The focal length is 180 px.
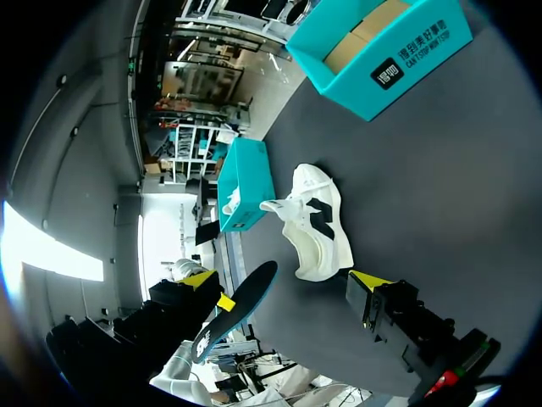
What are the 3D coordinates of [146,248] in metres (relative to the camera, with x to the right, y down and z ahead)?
(-3.733, 1.080, 3.651)

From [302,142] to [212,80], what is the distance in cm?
544.7

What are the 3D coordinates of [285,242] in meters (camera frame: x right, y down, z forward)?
(0.005, 0.114, 0.602)

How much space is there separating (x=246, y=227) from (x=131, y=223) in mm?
4914

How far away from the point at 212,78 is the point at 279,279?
566.1cm

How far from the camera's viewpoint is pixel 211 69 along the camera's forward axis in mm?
3653

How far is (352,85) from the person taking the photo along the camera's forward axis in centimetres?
22.6

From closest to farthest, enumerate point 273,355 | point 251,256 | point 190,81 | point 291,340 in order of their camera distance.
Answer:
point 291,340, point 251,256, point 273,355, point 190,81

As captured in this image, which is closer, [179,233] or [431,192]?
[431,192]

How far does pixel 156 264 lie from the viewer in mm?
3654

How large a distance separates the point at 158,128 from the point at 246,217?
11.108 ft

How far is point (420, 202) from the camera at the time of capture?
0.781 ft

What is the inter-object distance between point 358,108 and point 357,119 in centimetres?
7.1

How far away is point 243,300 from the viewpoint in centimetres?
27.4

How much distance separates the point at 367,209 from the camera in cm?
33.5

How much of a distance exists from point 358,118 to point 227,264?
140.0 cm

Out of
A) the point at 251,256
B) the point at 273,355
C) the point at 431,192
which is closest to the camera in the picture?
the point at 431,192

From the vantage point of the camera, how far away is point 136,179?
3.79 metres

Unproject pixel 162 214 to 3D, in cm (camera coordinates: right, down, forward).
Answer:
(-342.1, 14.8, 413.8)

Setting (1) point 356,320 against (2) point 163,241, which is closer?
(1) point 356,320

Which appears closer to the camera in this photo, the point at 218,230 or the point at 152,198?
the point at 218,230

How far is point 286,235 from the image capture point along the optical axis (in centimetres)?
39.2

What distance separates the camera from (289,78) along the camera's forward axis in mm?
2016
